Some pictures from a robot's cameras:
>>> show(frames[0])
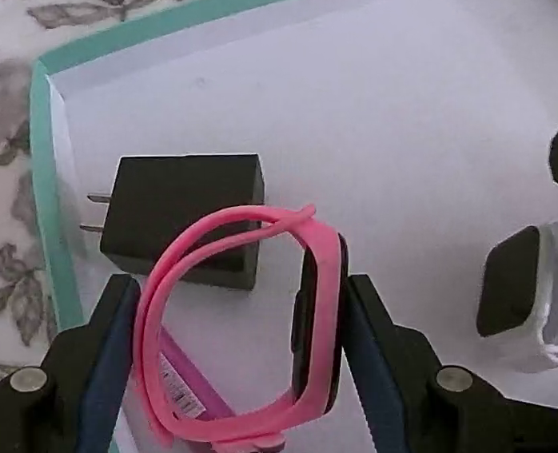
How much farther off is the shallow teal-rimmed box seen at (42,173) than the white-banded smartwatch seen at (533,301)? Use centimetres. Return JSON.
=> {"value_cm": 2.9}
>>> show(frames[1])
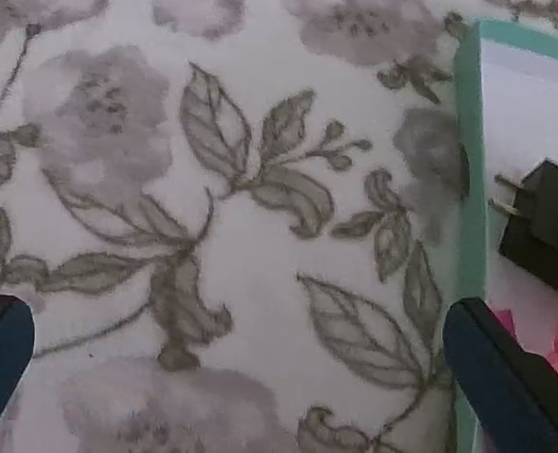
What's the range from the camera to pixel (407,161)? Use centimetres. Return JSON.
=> {"value_cm": 19.9}
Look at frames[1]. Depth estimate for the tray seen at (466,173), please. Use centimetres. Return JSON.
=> {"value_cm": 19.1}
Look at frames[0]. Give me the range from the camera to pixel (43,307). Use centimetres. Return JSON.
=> {"value_cm": 17.8}
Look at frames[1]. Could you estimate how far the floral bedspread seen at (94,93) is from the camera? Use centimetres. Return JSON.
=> {"value_cm": 19.0}
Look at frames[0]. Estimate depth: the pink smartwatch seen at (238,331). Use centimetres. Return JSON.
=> {"value_cm": 17.3}
